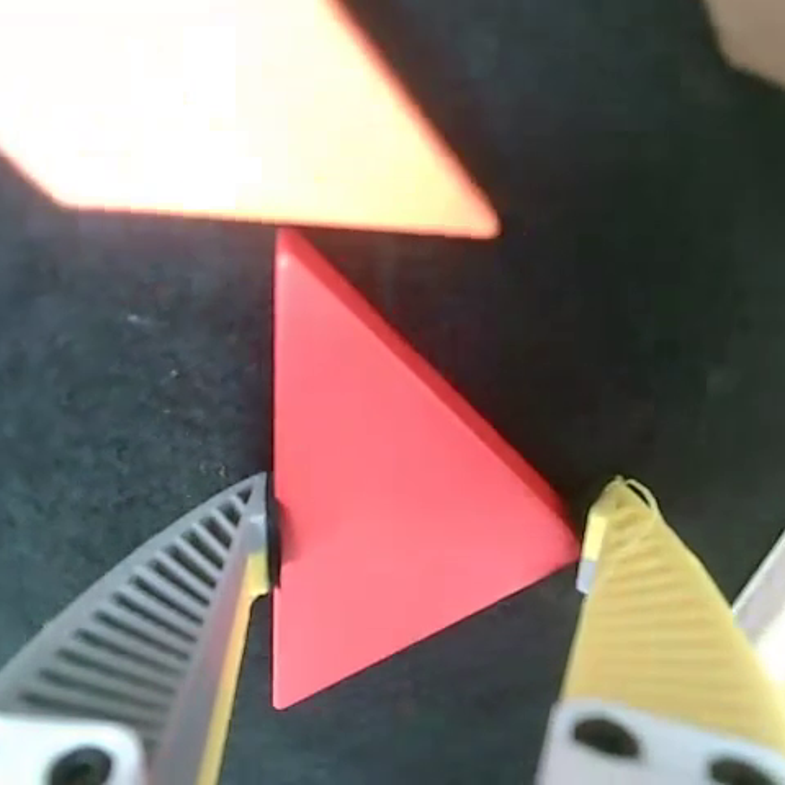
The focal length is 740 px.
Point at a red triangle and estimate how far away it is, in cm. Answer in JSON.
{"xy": [380, 496], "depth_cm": 10.4}
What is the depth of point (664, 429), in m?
0.10
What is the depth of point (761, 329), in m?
0.09
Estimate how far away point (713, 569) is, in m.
0.12
